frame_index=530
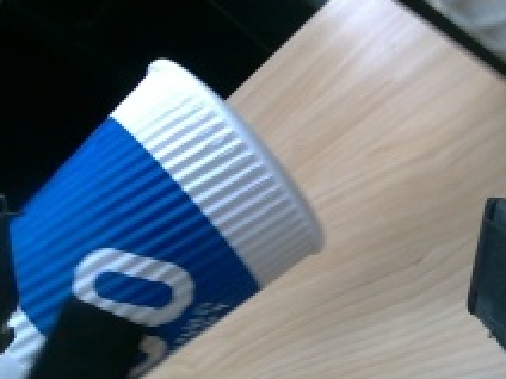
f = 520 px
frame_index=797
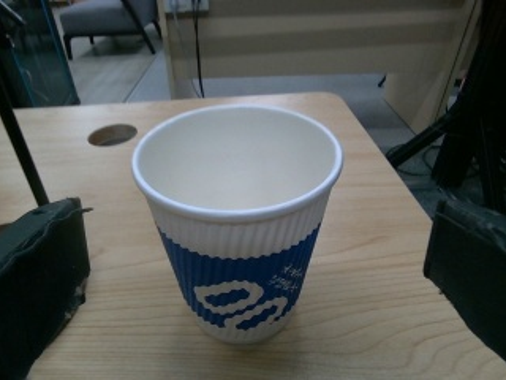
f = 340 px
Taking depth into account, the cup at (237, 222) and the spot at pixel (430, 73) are 175.9 cm apart.
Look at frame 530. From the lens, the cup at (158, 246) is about 13.1 cm away.
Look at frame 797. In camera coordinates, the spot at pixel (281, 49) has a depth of 141.8 cm.
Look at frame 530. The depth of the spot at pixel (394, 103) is 37.0 cm.
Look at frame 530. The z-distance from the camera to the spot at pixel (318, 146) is 42.4 cm.
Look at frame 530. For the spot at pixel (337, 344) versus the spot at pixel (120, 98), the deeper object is the spot at pixel (120, 98).
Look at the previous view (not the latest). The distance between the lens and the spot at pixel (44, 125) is 127.3 cm.
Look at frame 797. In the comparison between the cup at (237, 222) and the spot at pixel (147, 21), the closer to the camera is the cup at (237, 222).
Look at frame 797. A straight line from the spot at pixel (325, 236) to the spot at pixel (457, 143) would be 126.8 cm long.
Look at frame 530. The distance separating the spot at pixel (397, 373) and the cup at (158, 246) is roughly 17.6 cm.
